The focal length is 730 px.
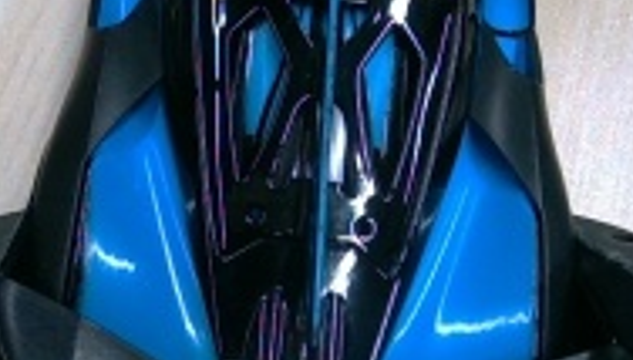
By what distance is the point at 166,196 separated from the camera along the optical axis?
77 millimetres

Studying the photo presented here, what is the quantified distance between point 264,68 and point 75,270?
0.097 feet

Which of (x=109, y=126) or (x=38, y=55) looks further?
(x=38, y=55)

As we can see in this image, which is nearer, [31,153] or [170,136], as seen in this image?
[170,136]

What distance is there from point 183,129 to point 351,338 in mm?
28

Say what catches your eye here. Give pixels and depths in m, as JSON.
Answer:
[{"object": "toy car", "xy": [321, 142], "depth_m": 0.077}]

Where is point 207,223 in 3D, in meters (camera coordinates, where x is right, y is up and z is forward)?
(-0.012, -0.005, 0.076)

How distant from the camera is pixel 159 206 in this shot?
0.076m

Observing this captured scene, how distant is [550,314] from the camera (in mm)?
80

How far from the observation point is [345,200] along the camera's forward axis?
0.076 m

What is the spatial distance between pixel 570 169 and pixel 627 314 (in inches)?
1.97

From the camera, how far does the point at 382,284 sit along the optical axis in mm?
75

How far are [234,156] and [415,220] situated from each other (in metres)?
0.020

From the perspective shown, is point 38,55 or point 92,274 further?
point 38,55

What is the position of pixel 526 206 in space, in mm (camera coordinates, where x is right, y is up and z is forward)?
(22, -3, 82)

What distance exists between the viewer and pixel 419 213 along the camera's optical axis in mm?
78

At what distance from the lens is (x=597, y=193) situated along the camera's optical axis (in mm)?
126

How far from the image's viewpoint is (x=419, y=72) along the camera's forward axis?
8.2 cm
